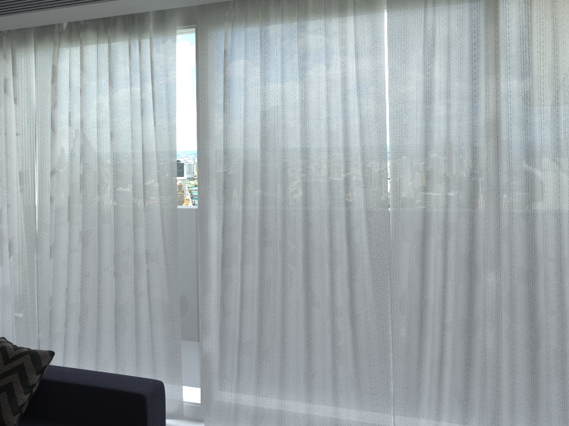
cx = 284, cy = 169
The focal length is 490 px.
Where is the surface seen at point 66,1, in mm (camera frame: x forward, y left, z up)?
(2769, 1227, 949)

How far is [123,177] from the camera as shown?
3179 mm

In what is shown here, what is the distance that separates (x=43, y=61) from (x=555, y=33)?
3117 millimetres

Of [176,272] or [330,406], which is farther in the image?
[176,272]

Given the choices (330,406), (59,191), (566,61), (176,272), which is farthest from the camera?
(59,191)

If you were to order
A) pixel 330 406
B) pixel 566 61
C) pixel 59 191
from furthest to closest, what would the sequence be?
pixel 59 191 > pixel 330 406 > pixel 566 61

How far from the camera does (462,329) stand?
2.48 meters

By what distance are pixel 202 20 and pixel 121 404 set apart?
214 cm

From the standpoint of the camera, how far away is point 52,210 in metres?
3.28

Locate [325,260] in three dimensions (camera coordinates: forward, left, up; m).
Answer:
(2.73, -0.23, -0.51)

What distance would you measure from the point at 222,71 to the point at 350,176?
1.00 m

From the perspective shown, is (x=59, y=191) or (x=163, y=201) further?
(x=59, y=191)

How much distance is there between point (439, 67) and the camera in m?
2.55

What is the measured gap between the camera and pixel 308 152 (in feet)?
8.84

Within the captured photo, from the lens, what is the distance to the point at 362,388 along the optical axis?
103 inches

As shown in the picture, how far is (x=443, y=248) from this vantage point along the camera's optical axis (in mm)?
2506

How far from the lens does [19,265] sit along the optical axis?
3.44 metres

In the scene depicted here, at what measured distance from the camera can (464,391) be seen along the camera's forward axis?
246 centimetres

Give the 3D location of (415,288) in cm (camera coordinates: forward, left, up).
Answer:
(255, -68, -62)

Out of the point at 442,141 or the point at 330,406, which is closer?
the point at 442,141

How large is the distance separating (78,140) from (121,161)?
399mm

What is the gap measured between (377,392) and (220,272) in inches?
43.1

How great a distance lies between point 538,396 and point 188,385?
2.02 metres
